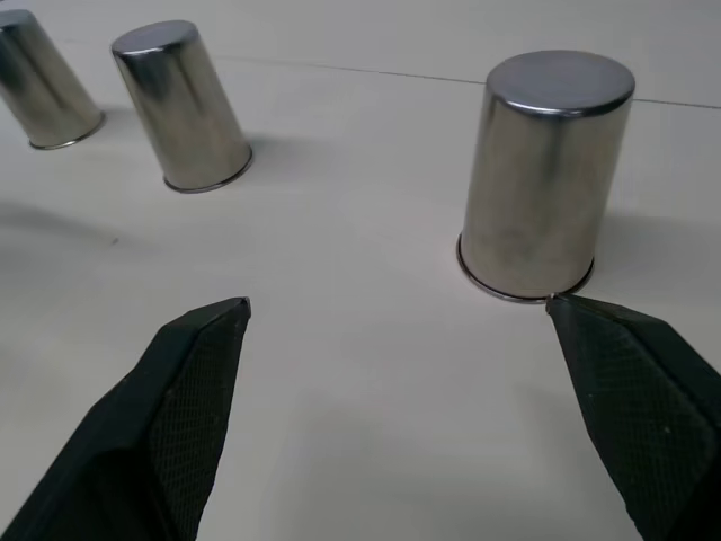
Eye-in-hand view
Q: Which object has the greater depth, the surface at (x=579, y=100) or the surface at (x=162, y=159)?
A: That's the surface at (x=162, y=159).
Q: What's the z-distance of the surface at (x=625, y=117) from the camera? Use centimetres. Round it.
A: About 14 centimeters.
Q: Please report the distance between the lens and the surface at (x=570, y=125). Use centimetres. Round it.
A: That's 13 centimeters.
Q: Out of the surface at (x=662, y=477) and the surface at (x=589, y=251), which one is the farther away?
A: The surface at (x=589, y=251) is further away.
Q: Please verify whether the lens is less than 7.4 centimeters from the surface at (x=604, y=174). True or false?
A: false
